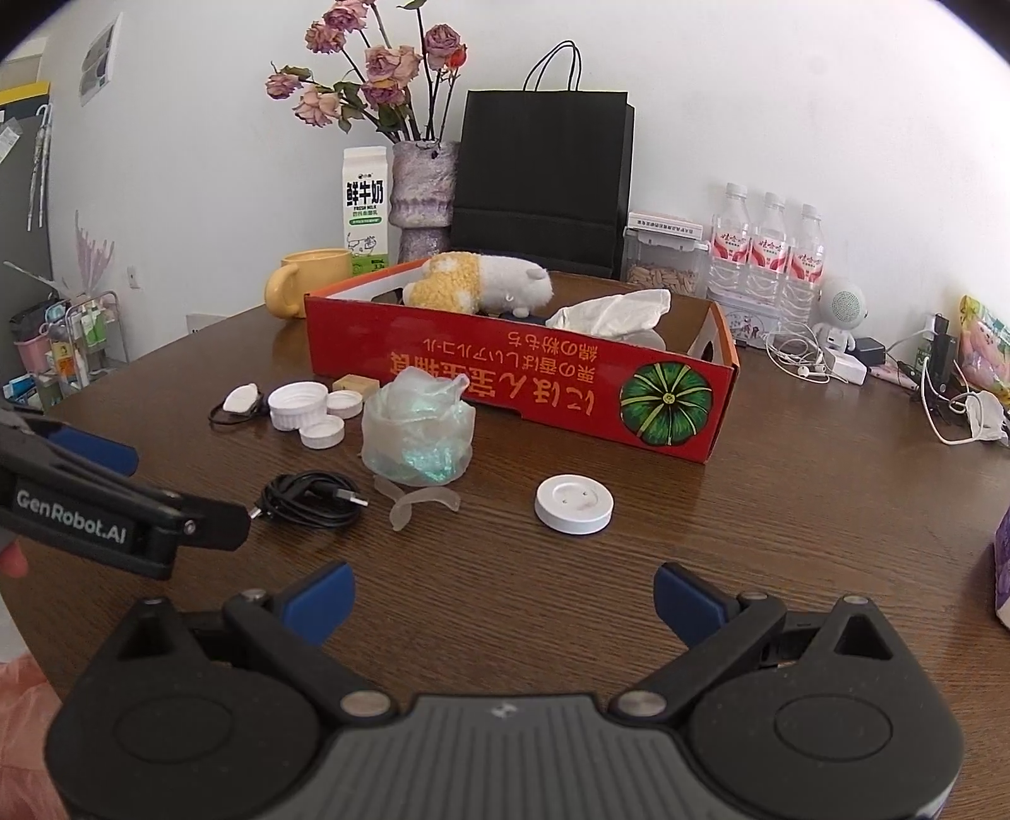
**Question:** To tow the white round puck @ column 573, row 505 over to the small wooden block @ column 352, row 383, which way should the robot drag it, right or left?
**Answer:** left

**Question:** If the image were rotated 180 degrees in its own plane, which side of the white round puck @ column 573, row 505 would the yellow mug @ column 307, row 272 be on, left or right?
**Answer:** right

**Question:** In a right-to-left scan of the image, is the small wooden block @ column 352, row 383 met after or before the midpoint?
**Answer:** after

